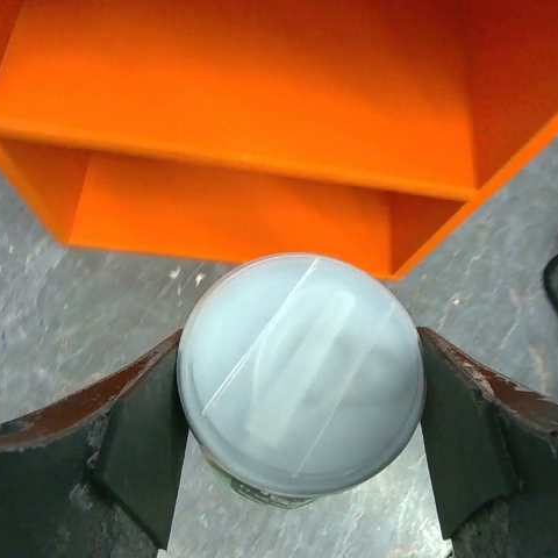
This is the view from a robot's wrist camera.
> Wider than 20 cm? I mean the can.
no
